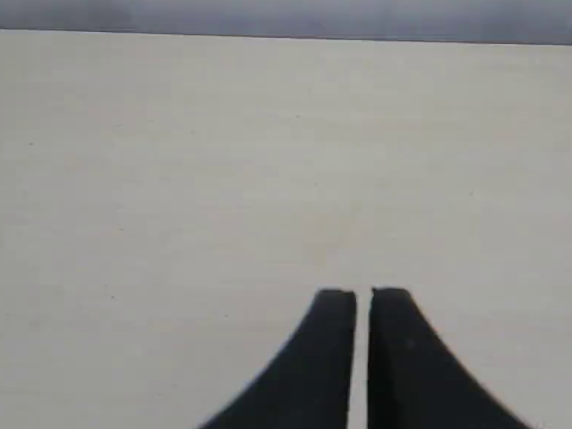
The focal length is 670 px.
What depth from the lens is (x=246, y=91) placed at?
57.7 centimetres

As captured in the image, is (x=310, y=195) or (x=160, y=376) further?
(x=310, y=195)

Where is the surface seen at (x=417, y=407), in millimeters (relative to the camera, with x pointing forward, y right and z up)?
(77, 15, -22)

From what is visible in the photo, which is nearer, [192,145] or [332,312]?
[332,312]

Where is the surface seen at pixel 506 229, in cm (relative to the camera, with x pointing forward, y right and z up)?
(41.6, 14.1, -1.0)

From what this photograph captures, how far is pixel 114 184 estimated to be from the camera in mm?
463

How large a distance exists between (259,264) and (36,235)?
0.137 metres

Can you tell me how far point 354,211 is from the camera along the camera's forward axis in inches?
17.06

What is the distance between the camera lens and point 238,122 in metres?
0.533

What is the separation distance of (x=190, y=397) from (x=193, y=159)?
0.211 m

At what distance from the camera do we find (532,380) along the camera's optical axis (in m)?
0.320

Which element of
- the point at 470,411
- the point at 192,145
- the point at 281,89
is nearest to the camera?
the point at 470,411

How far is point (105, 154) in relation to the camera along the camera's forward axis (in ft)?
1.625

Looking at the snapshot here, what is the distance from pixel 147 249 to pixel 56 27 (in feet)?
1.371

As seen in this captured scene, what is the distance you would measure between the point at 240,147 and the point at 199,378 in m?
0.216

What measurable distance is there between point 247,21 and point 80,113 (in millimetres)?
236

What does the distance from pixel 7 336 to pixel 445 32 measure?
1.725 feet

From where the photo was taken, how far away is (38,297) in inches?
14.84

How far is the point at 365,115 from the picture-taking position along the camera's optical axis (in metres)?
0.540

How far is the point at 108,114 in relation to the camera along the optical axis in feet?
1.791

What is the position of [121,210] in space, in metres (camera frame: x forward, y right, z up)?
(0.439, -0.104, 0.003)

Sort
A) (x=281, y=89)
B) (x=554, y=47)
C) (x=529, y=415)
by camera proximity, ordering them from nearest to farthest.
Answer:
(x=529, y=415), (x=281, y=89), (x=554, y=47)

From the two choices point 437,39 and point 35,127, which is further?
point 437,39
